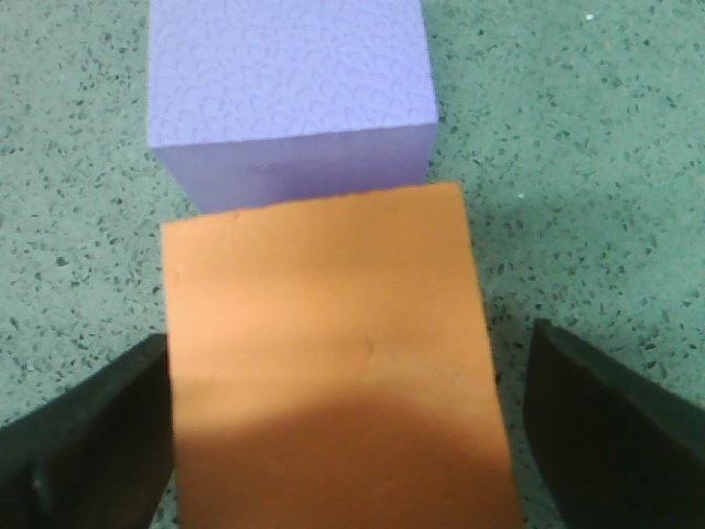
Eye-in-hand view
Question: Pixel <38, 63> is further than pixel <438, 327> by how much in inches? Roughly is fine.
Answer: The gap is 4 in.

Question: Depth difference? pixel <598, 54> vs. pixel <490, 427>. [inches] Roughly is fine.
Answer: That's about 4 in.

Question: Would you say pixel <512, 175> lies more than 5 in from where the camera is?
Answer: yes

